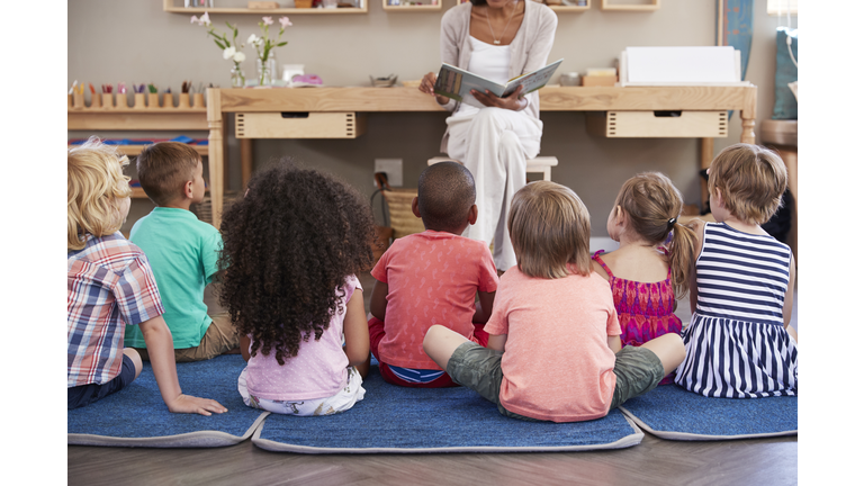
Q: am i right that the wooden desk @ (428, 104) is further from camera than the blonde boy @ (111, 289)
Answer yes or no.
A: yes
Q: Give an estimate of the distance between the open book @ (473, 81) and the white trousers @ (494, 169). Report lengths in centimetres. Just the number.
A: 32.0
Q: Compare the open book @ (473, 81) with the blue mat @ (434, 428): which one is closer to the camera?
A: blue mat
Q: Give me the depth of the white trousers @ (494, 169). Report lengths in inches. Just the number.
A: 133.2
